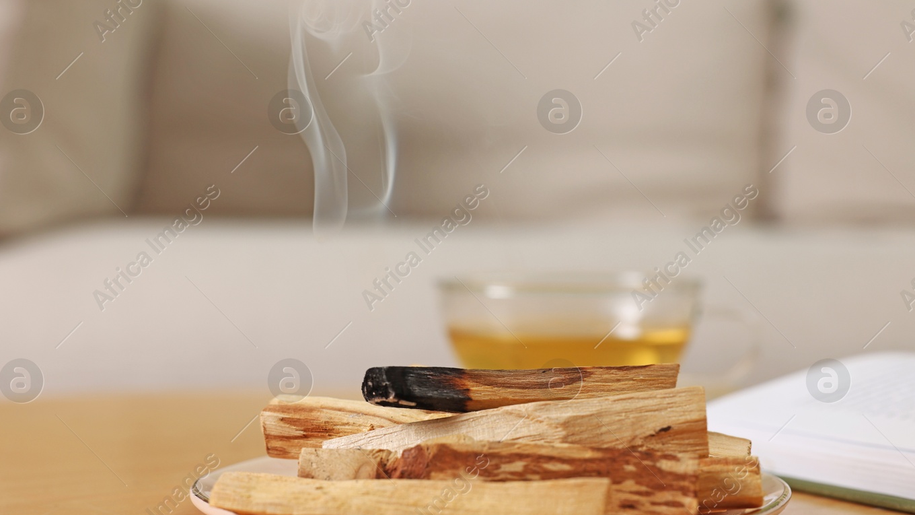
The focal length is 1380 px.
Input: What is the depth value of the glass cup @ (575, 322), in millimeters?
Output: The glass cup @ (575, 322) sits about 591 mm away.
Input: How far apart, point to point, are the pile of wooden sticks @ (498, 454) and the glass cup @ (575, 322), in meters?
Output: Just about 0.216 m.
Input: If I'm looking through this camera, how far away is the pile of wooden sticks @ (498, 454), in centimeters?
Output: Close to 38.1 cm.
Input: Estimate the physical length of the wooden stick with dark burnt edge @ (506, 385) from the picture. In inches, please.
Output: I'd put the wooden stick with dark burnt edge @ (506, 385) at 3.6 in.
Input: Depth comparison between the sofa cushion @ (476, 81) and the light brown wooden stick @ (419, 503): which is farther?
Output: The sofa cushion is further.
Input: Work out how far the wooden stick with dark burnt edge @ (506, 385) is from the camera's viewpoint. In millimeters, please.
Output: Roughly 403 mm.
